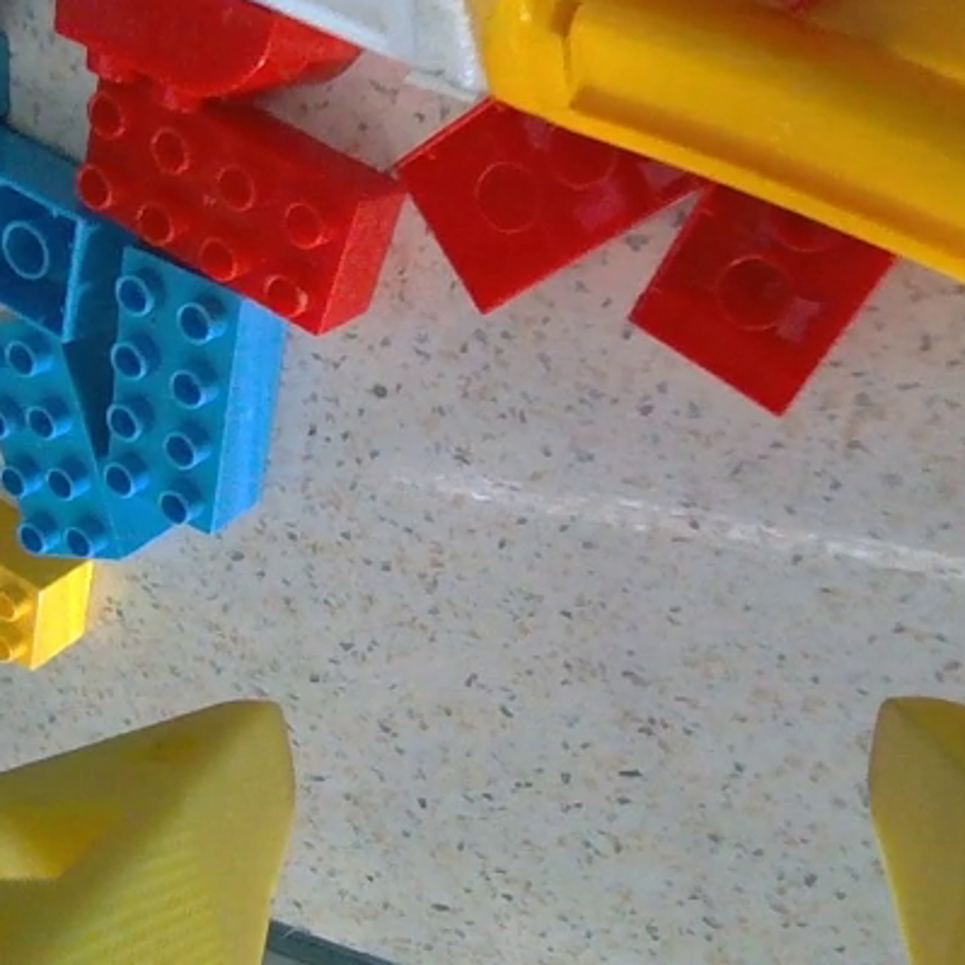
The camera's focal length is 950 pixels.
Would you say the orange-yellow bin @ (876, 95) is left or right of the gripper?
Right, no doubt.
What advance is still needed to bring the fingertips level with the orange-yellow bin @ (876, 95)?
Roughly 6.3 centimeters.
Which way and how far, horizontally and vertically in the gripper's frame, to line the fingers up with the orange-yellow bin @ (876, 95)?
You'd move 4.0 centimeters to the right and 5.2 centimeters up.
